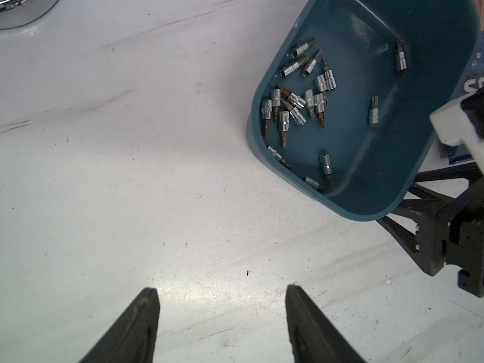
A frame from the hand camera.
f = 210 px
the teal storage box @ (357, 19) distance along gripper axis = 9.8 inches
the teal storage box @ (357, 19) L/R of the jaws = right
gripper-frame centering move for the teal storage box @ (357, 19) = right by 7.0 inches, up by 5.1 inches
